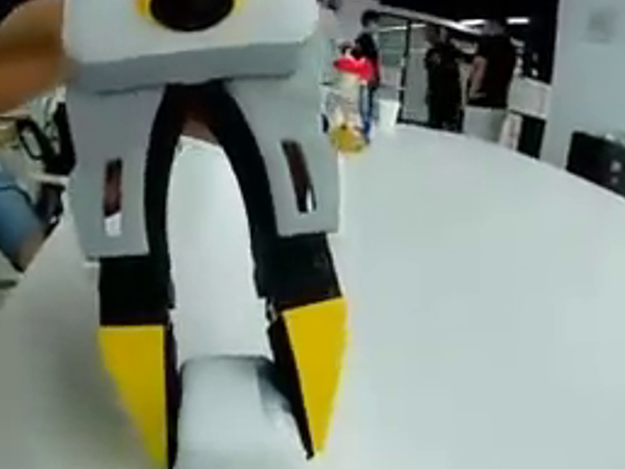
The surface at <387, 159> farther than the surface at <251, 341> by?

699 mm.

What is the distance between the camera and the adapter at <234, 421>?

144 mm.

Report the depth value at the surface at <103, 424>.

176 mm.

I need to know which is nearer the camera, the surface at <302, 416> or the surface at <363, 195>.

The surface at <302, 416>.

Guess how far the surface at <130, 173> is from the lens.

163 mm.

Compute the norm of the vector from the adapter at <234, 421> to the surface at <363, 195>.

501 mm.

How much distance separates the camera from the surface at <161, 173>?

174 mm.

